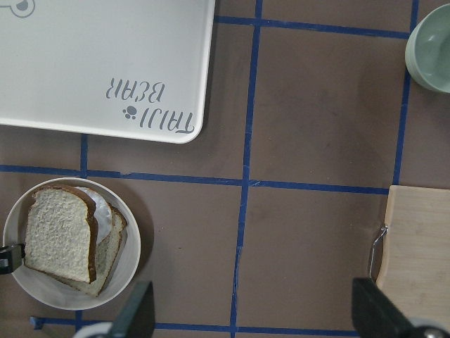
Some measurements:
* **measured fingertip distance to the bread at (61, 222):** 39.1 cm
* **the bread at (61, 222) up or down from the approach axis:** down
